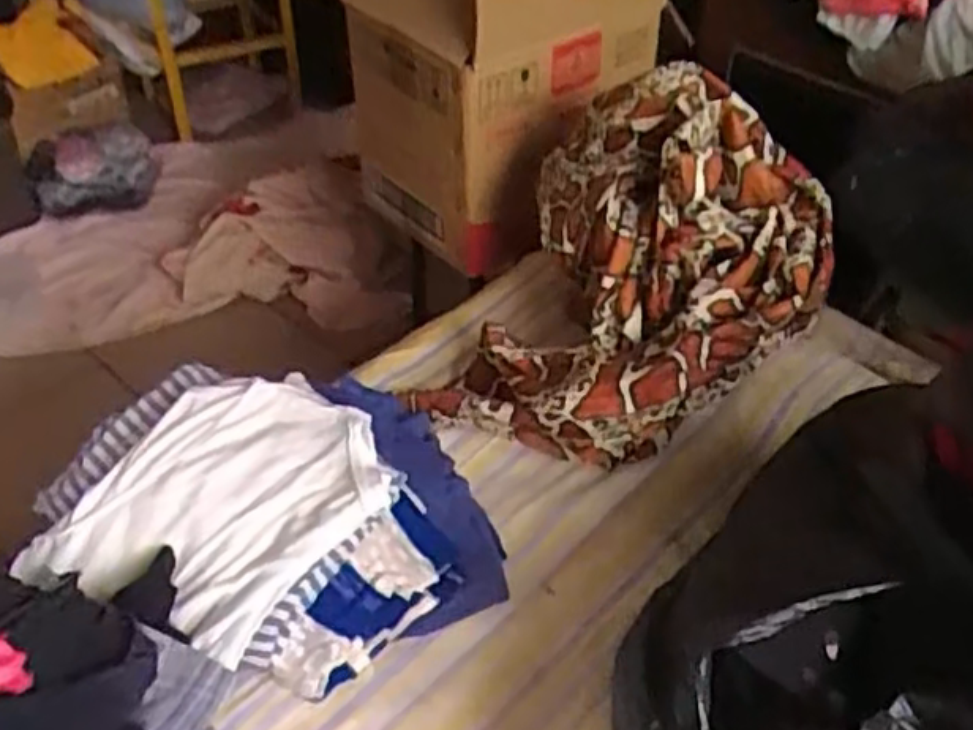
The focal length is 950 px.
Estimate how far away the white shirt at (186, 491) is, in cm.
79.7
